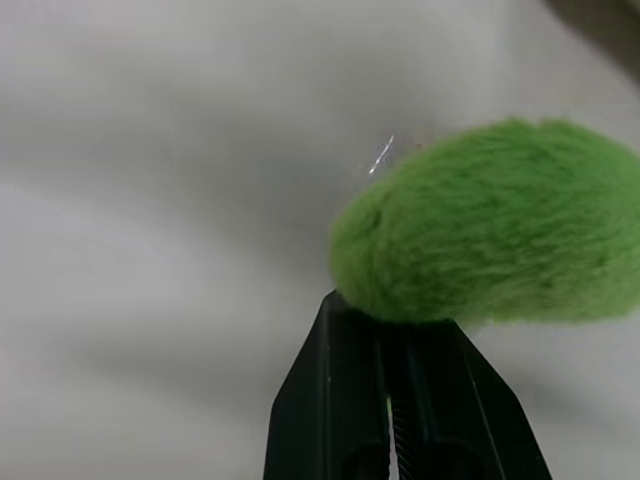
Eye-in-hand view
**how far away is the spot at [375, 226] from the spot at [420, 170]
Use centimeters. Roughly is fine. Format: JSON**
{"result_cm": 1}

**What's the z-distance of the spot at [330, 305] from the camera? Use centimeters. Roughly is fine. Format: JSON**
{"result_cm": 7}

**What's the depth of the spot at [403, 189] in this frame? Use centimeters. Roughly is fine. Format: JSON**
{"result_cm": 6}

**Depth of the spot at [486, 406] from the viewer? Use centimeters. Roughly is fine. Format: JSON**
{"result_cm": 6}

